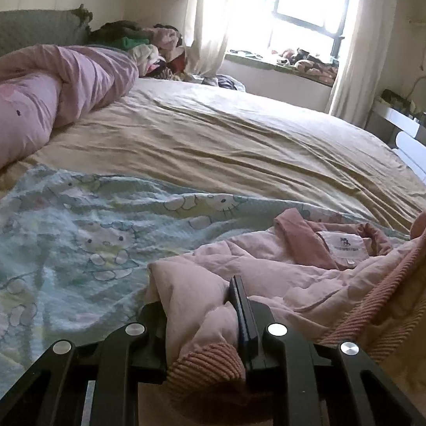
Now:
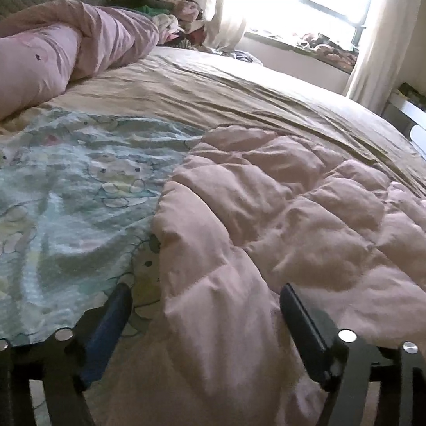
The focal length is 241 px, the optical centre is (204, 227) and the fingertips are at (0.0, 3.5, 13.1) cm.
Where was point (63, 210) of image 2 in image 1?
[58, 284]
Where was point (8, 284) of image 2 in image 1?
[20, 355]
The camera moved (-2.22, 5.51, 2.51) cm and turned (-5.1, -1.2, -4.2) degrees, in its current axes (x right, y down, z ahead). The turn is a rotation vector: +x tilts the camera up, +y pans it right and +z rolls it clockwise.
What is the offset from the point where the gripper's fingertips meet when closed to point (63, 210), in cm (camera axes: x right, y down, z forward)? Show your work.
In image 1: (58, 284)
Lens distortion: too large to triangulate
Depth ≈ 24.3 cm
Right of the camera ≈ -16.1 cm
Down from the camera ≈ -1.9 cm
Offset = (right, down, depth) - fingertips = (-16.1, -1.9, 24.3) - (0.0, 3.5, 13.1) = (-16.1, -5.4, 11.2) cm
Would the fingertips close on that exact spot? no
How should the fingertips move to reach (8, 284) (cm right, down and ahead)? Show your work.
In image 1: (20, 355)
Lens distortion: too large to triangulate
Depth ≈ 16.6 cm
Right of the camera ≈ -18.4 cm
Down from the camera ≈ 5.4 cm
Offset = (right, down, depth) - fingertips = (-18.4, 5.4, 16.6) - (0.0, 3.5, 13.1) = (-18.4, 1.9, 3.5) cm
Would the fingertips close on that exact spot? no
